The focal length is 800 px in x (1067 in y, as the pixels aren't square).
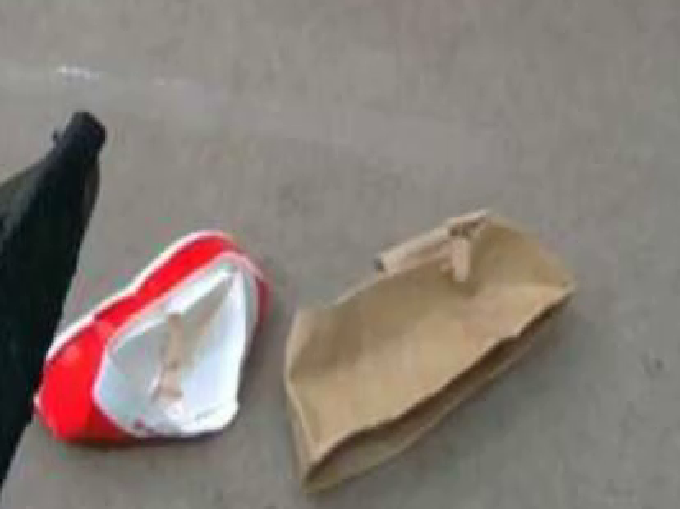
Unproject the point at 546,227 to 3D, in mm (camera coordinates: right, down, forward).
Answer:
(165, -16, 631)

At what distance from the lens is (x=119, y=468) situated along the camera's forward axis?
0.512 metres

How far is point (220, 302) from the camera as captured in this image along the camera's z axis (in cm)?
53.1

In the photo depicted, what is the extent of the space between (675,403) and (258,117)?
0.394 metres

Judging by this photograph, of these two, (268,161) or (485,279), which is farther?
(268,161)

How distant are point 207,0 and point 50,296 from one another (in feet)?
2.541

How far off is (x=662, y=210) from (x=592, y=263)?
0.275 feet

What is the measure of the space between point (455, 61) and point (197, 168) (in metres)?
0.264

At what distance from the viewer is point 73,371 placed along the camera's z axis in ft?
1.697

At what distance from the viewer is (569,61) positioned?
2.528 feet

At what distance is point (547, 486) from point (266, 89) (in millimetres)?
392

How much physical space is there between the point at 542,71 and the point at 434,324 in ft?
1.044

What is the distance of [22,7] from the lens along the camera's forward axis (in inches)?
33.30

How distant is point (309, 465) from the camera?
46.8cm

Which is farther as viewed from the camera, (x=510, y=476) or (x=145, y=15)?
(x=145, y=15)

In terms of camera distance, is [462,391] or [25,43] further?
[25,43]

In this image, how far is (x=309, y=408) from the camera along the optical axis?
19.01 inches

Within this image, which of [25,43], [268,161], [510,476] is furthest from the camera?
[25,43]

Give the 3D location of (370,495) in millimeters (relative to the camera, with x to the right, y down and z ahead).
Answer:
(20, 109, 495)

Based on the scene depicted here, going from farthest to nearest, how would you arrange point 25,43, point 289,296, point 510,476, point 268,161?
point 25,43
point 268,161
point 289,296
point 510,476

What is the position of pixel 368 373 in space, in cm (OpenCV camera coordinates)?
(1.9, 5.5, 50.1)

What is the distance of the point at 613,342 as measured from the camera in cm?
55.8

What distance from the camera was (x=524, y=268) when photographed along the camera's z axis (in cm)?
54.0
